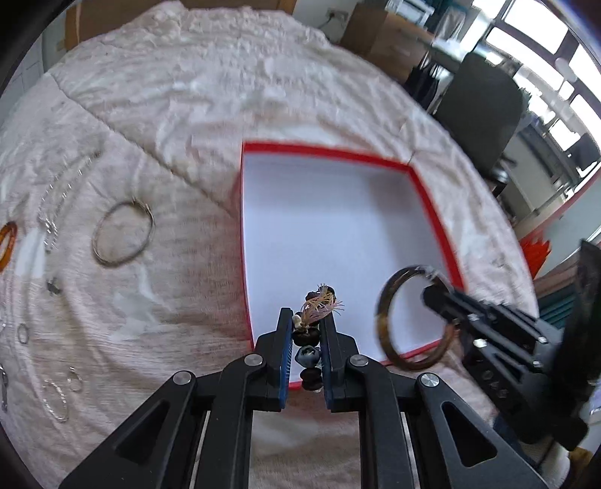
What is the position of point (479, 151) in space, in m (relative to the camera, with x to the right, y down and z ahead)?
(0.747, -0.449, 0.710)

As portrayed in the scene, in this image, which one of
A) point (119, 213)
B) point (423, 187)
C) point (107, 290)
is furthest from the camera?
point (423, 187)

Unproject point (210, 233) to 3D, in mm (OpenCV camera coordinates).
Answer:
(-81, -19, 183)

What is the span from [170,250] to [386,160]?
9.54 inches

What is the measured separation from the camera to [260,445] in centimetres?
11.8

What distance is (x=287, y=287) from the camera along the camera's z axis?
0.19 meters

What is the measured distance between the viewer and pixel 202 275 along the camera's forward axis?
0.17 metres

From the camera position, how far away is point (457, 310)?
0.13m

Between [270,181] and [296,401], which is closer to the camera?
[296,401]

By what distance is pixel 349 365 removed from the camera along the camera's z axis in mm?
77

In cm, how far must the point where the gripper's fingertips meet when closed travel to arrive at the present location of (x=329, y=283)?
7.1

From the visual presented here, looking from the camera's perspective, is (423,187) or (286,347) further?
(423,187)

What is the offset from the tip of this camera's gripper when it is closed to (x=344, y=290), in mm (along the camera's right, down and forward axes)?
(34, -5, 68)

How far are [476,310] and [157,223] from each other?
0.27 metres

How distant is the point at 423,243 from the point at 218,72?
1.556 feet

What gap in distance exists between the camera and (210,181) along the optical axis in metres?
0.20

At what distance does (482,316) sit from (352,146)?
260 millimetres

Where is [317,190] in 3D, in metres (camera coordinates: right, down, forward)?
(0.013, -0.070, 0.240)

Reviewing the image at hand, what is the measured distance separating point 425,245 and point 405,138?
22.7 centimetres

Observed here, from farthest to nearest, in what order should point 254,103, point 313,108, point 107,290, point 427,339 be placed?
1. point 313,108
2. point 254,103
3. point 427,339
4. point 107,290

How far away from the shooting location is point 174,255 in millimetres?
166

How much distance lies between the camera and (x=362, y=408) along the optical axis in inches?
2.60

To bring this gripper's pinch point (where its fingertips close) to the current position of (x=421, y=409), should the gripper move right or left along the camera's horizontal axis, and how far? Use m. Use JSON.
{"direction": "right", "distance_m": 0.038}

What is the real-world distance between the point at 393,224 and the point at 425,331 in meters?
0.12

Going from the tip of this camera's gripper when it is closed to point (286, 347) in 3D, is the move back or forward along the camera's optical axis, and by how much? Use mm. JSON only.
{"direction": "back", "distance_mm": 40}

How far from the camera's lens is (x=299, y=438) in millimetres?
124
